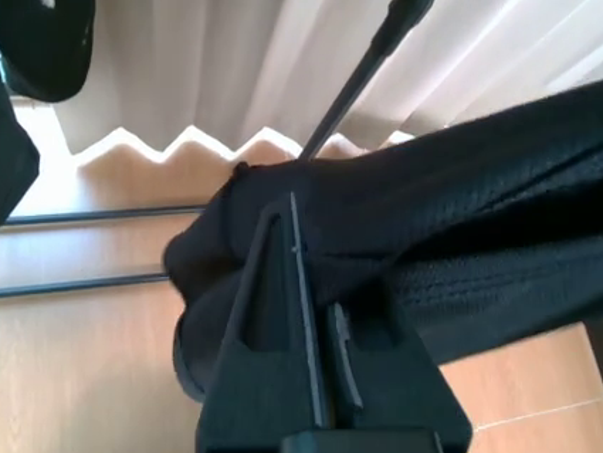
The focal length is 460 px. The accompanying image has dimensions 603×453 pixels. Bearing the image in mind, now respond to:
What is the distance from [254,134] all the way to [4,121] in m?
0.833

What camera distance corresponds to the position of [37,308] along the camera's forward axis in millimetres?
976

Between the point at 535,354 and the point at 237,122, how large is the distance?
3.463 feet

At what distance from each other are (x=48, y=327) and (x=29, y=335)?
42 millimetres

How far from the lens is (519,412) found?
4.194 feet

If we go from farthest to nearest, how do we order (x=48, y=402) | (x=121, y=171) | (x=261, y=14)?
(x=121, y=171) → (x=48, y=402) → (x=261, y=14)

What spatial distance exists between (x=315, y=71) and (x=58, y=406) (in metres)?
0.897

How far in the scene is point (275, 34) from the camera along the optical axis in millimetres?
808

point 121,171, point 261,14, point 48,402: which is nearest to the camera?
point 261,14

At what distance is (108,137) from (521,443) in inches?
51.84

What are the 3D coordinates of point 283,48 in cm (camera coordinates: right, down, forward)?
(-3.6, -33.2, 86.9)

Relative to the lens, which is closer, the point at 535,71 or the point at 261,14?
the point at 261,14

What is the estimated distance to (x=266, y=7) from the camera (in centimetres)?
76.1

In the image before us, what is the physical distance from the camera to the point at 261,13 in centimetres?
77.5

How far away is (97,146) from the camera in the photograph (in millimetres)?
1081

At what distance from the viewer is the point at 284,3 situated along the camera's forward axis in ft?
2.431

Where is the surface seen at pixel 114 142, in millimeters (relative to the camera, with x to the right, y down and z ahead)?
(-477, -213, 1146)

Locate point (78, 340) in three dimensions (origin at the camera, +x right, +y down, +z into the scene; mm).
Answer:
(-492, 251, 982)

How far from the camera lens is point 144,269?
3.542 feet

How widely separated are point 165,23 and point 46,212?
56.9cm

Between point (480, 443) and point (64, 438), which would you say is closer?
point (64, 438)

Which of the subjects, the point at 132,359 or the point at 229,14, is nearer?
the point at 229,14

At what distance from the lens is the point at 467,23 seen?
895 millimetres
